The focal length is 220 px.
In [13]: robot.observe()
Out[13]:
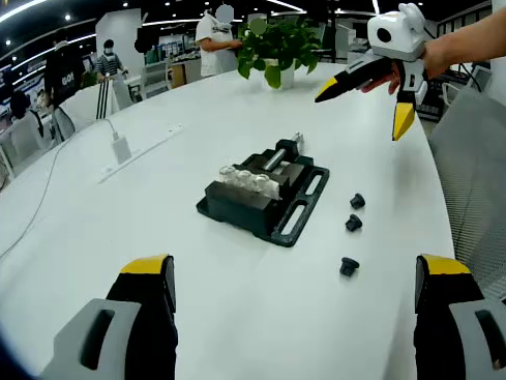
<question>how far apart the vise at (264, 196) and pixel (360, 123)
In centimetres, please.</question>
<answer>The distance is about 39.1 cm.</answer>
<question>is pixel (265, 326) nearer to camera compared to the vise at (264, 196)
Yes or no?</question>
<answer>Yes</answer>
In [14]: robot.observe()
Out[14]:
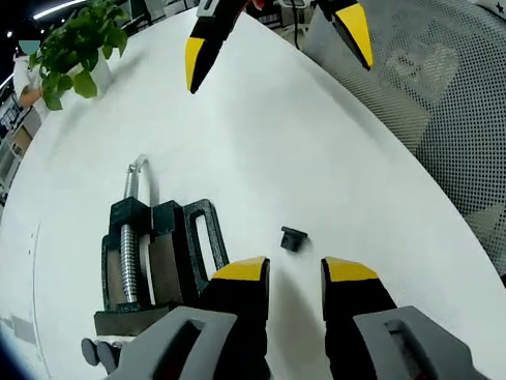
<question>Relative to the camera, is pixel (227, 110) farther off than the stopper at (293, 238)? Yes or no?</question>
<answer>Yes</answer>
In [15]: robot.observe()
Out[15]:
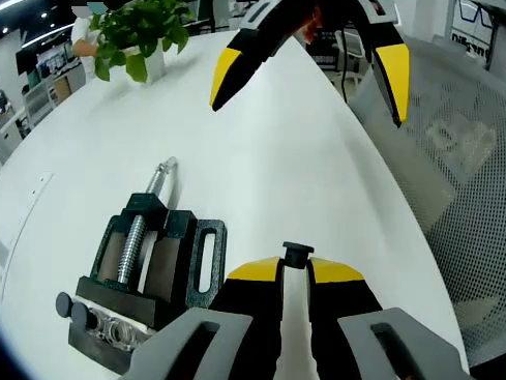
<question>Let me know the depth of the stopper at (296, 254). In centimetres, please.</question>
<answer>About 12.7 cm from the camera.</answer>
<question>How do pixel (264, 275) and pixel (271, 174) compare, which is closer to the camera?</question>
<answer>Pixel (264, 275), I think.</answer>
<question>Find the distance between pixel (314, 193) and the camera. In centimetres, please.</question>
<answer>22.1 cm from the camera.</answer>
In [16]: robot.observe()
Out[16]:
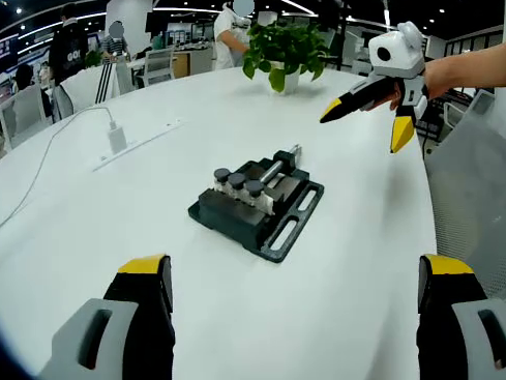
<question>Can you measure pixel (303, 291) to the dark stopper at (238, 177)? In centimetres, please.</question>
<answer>Close to 13.9 cm.</answer>
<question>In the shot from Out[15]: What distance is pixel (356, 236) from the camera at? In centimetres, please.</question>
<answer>18.0 cm.</answer>
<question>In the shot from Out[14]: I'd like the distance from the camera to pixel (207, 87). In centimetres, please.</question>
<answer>The camera is 31.6 cm from pixel (207, 87).</answer>
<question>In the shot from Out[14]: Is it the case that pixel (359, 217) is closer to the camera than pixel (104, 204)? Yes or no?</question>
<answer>Yes</answer>
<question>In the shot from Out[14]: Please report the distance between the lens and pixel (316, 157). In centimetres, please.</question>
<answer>Close to 19.3 cm.</answer>
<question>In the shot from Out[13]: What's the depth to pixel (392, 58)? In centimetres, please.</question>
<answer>It's roughly 22.9 cm from the lens.</answer>
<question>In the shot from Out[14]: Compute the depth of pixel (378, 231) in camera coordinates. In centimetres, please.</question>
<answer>It's about 14.2 cm away.</answer>
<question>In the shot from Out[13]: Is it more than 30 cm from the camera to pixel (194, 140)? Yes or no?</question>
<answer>Yes</answer>
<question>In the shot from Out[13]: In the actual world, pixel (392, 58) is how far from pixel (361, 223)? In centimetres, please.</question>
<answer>Estimated: 24.6 cm.</answer>
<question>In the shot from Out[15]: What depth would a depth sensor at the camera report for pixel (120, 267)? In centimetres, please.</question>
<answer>Around 13.7 cm.</answer>
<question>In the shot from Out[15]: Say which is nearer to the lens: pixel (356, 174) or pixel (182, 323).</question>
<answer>Pixel (182, 323) is closer.</answer>
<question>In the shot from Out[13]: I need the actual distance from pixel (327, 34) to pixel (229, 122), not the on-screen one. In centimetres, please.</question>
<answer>About 180.5 cm apart.</answer>
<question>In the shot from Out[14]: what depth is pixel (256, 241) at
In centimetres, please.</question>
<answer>Roughly 16.5 cm from the viewpoint.</answer>
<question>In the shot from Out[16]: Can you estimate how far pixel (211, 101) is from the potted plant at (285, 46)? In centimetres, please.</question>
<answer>It's about 32.9 cm.</answer>
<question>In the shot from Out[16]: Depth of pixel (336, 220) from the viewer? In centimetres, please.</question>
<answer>Roughly 27.7 cm.</answer>
